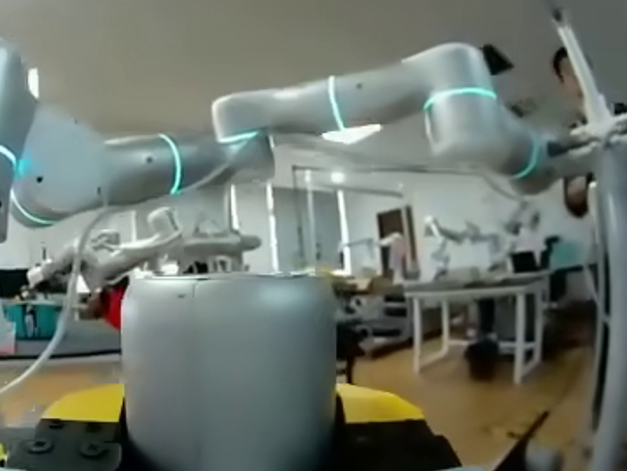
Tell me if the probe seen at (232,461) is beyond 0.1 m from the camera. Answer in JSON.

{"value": false}

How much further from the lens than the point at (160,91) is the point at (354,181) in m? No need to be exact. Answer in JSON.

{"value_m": 2.5}

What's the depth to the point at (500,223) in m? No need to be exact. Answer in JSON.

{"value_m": 3.4}

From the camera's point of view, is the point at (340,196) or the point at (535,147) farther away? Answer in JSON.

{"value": "point at (340,196)"}

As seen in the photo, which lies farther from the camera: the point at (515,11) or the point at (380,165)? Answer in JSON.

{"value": "point at (380,165)"}

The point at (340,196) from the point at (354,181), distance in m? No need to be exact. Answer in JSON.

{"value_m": 0.3}

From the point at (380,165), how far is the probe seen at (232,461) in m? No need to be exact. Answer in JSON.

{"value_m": 5.6}

